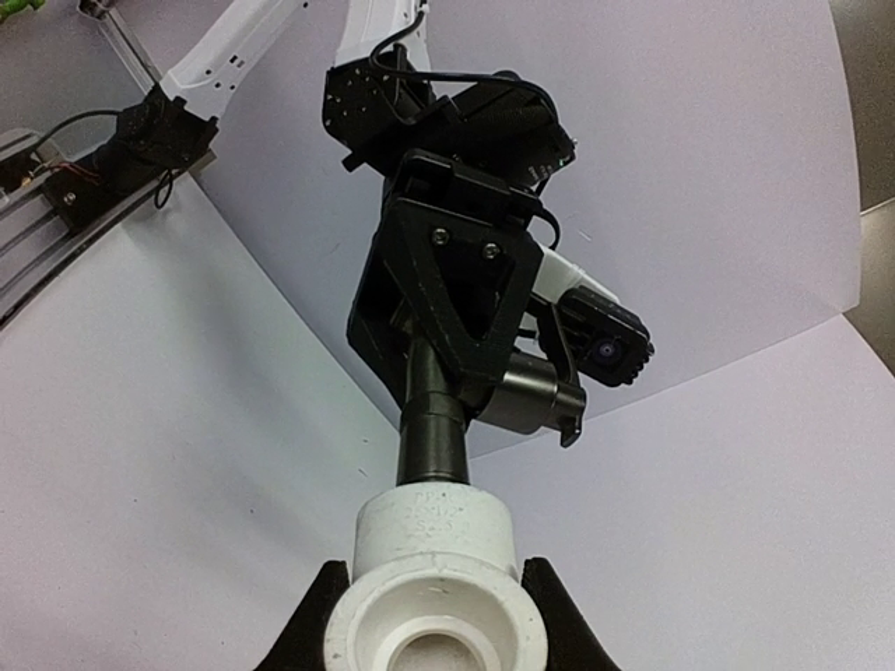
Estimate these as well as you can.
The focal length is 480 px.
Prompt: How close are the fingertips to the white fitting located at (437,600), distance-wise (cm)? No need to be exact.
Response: The fingertips are 2 cm from the white fitting located at (437,600).

